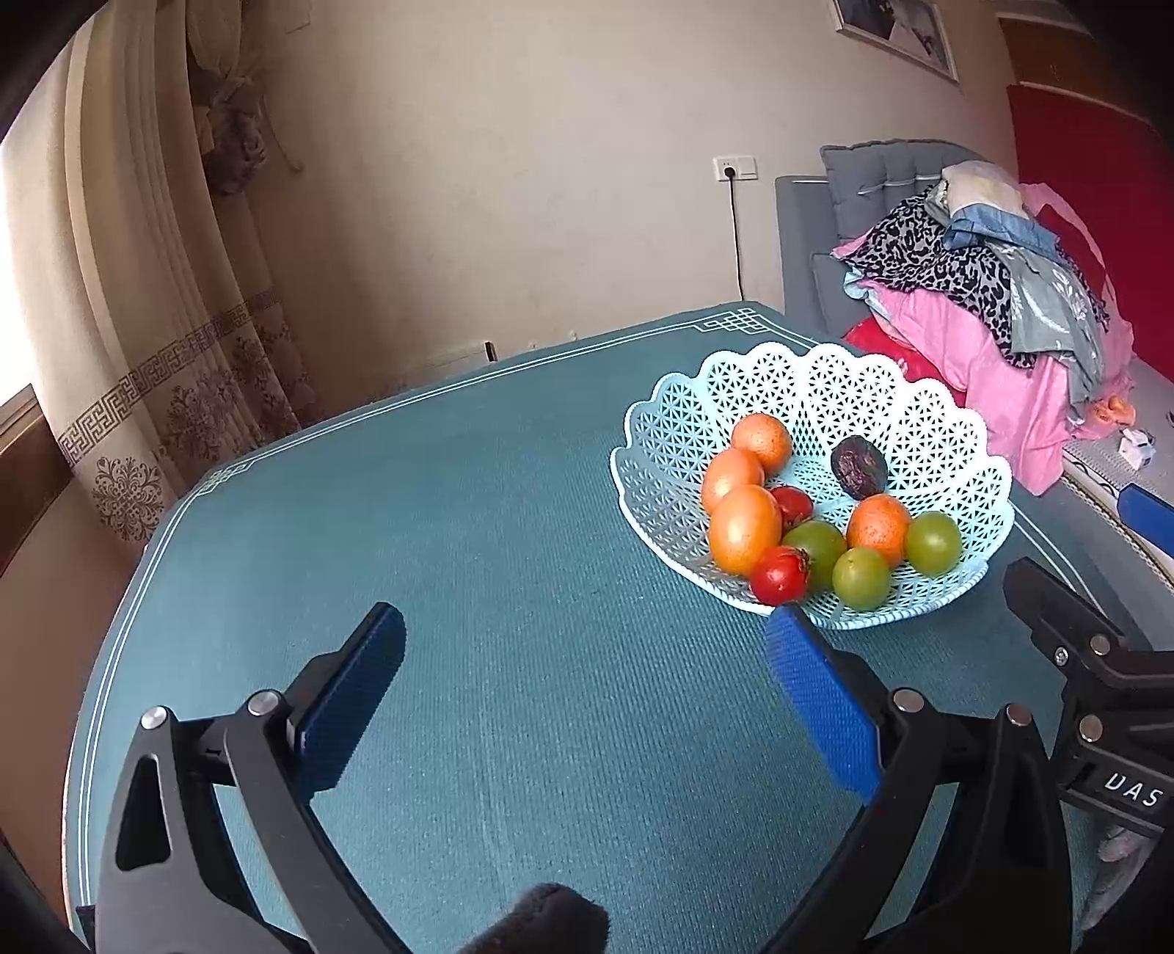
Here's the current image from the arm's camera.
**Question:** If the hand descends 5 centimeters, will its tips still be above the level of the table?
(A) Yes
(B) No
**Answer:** (A) Yes

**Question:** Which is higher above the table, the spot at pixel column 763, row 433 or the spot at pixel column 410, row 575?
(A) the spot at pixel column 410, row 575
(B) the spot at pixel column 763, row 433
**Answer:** (B) the spot at pixel column 763, row 433

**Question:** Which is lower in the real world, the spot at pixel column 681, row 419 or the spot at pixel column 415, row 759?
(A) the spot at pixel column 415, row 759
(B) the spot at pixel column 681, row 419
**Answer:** (A) the spot at pixel column 415, row 759

